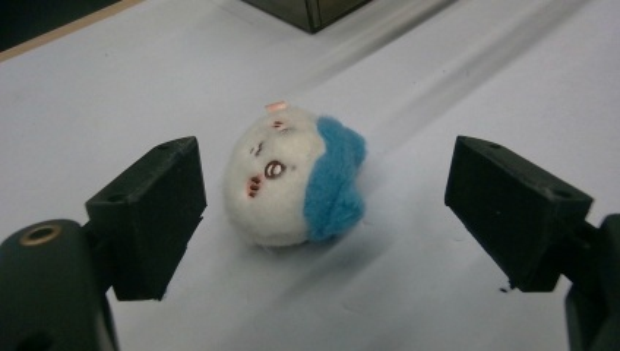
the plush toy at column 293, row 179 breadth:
5.1 cm
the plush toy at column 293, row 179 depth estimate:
11.5 cm
